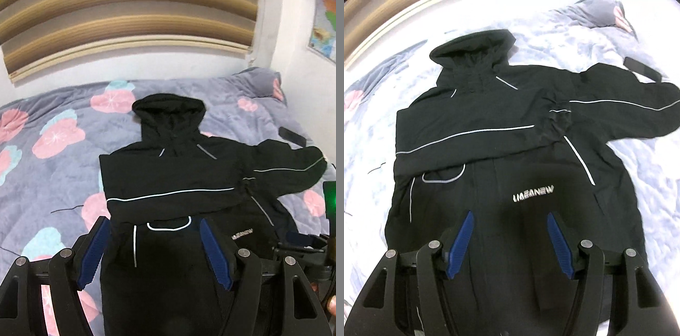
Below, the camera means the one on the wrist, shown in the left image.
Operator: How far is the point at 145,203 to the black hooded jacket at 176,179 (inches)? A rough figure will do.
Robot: 5 in
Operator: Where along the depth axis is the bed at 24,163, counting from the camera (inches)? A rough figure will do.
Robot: Its depth is about 18 in.
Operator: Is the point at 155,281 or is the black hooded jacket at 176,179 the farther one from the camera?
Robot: The black hooded jacket at 176,179, I'd say.
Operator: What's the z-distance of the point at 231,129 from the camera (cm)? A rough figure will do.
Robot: The camera is 65 cm from the point at 231,129.
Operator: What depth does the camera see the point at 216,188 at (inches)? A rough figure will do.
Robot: 18 in from the camera.
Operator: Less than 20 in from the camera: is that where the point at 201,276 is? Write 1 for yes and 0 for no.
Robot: 1
